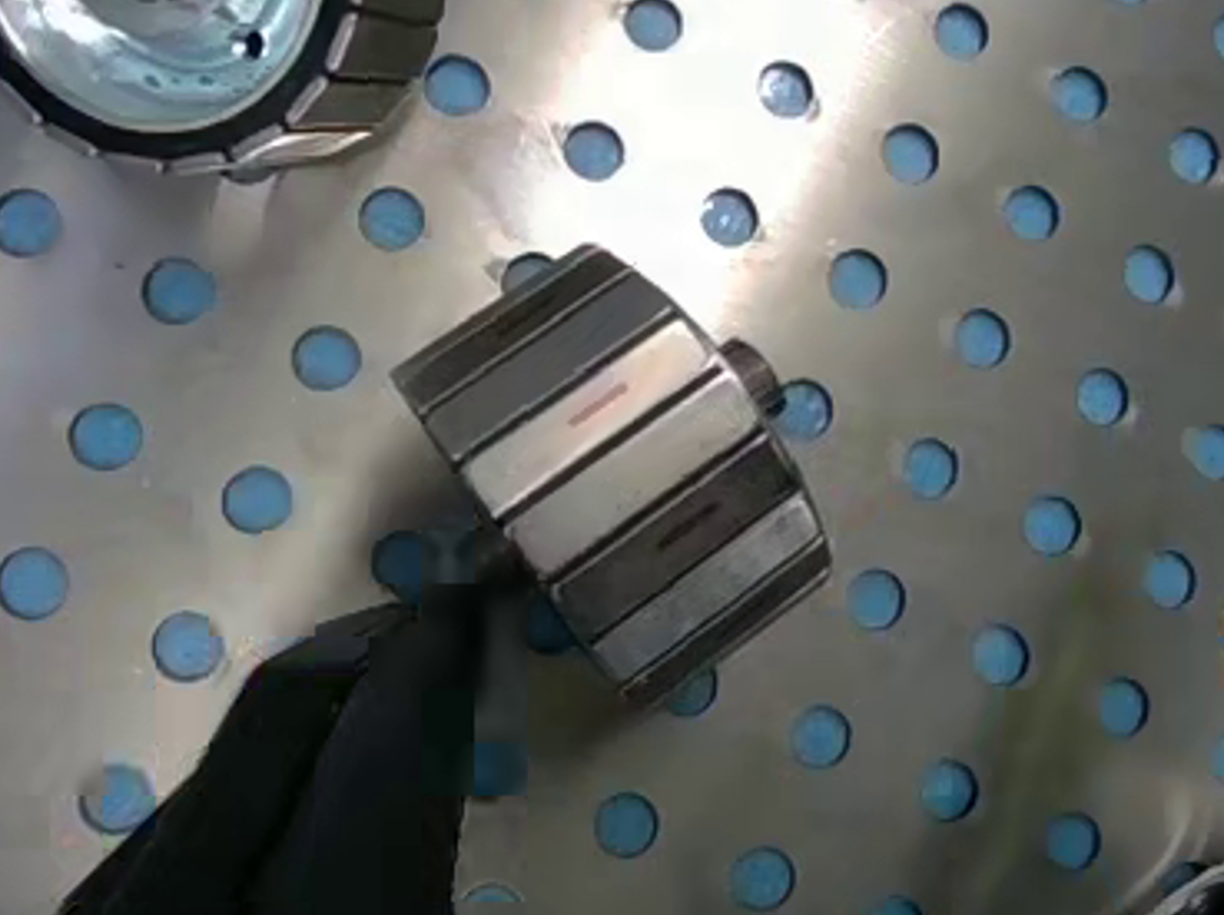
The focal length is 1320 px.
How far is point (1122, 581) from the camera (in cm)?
13.9
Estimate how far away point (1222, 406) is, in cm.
14.2
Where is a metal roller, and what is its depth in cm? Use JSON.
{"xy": [612, 439], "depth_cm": 10.6}
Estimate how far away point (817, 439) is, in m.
0.134
